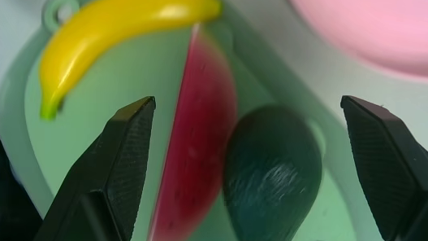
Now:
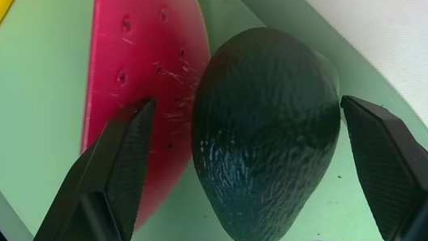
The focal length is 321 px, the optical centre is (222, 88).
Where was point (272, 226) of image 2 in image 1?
[275, 240]
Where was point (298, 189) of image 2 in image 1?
[294, 214]
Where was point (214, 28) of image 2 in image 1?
[239, 99]
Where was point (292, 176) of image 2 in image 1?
[290, 205]
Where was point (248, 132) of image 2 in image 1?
[264, 174]
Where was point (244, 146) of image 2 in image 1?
[261, 183]
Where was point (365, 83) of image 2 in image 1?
[346, 146]
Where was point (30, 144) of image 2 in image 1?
hidden
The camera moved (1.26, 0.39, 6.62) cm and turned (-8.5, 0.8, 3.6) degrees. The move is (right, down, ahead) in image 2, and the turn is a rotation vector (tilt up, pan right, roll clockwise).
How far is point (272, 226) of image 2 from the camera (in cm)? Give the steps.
Match in image 1: (275, 240)
Lens distortion: small
Corrected for the turn = (275, 240) rotated by (8.5, -0.8, -3.6) degrees = (275, 182)
Parallax in y = 182 − 226 = -44 px
Pixels from centre = 182 − 88 = 94 px
Depth = (focal length × move down − pixels from centre × move ahead) ÷ parallax = (321 × 0.39 − 94 × 6.62) ÷ (-44) = (125.19 − 622.28) ÷ (-44) = -497.09 ÷ (-44) = 11.3 cm
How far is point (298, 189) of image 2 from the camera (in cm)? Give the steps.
Match in image 1: (294, 214)
Lens distortion: small
Corrected for the turn = (294, 214) rotated by (8.5, -0.8, -3.6) degrees = (292, 157)
Parallax in y = 157 − 189 = -32 px
Pixels from centre = 157 − 88 = 69 px
Depth = (focal length × move down − pixels from centre × move ahead) ÷ parallax = (321 × 0.39 − 69 × 6.62) ÷ (-32) = (125.19 − 456.78) ÷ (-32) = -331.59 ÷ (-32) = 10.4 cm
